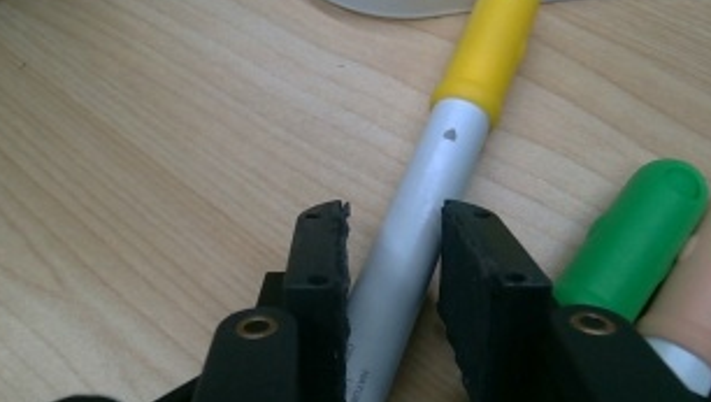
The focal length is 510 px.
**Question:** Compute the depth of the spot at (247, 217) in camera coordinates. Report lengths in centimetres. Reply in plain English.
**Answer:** The spot at (247, 217) lies at roughly 12.3 centimetres from the camera.

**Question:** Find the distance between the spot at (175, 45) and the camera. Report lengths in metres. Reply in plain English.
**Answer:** The camera is separated from the spot at (175, 45) by 0.145 metres.

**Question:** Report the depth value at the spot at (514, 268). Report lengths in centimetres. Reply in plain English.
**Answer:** The spot at (514, 268) lies at roughly 7.0 centimetres from the camera.

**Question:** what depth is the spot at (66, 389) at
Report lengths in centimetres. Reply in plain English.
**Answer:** The spot at (66, 389) lies at roughly 10.8 centimetres from the camera.

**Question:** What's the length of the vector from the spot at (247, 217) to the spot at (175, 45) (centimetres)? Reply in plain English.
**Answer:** The straight-line distance between the spot at (247, 217) and the spot at (175, 45) is 5.9 centimetres.

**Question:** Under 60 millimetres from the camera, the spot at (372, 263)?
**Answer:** No

